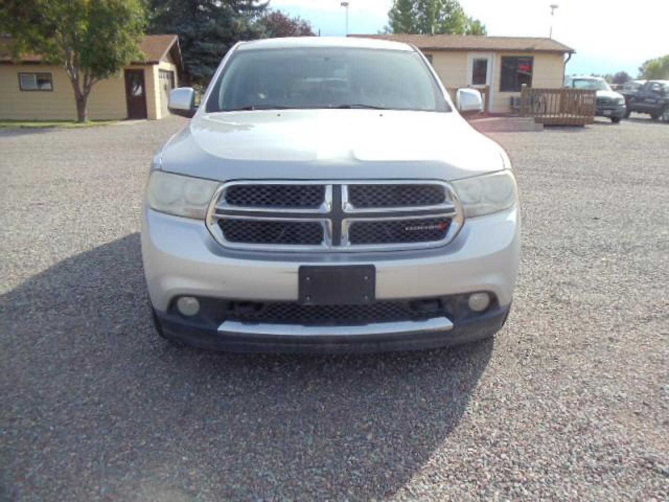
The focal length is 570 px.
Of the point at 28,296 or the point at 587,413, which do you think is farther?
the point at 28,296

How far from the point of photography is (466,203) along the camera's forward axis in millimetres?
2682

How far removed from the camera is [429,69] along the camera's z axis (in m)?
4.35

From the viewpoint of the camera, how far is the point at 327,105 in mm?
3852

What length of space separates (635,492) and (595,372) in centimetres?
96

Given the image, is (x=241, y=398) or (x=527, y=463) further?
(x=241, y=398)

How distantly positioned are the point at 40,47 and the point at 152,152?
11412 mm

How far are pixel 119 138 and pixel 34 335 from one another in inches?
566

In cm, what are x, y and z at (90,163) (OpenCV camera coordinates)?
(-473, -170, 1101)

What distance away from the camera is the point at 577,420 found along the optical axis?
2.57 m

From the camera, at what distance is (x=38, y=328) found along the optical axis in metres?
3.49

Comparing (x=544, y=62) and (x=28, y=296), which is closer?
(x=28, y=296)

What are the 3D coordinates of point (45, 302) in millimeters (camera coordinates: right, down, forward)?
(-1980, 355, 3891)

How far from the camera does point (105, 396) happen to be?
2.75 meters

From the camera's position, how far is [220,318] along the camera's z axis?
2650 mm

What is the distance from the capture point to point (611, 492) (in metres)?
2.11

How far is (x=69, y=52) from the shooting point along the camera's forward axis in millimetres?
21547

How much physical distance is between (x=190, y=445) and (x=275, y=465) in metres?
0.39

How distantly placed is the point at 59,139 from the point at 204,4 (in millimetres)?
24243

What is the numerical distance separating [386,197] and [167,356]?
60.0 inches

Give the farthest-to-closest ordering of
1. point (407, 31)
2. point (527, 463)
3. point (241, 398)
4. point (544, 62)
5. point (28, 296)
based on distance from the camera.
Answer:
point (407, 31) > point (544, 62) > point (28, 296) > point (241, 398) > point (527, 463)

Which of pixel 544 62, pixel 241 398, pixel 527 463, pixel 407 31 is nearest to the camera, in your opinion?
pixel 527 463

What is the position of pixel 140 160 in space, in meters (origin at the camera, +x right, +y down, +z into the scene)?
(-3.94, -1.84, 11.52)
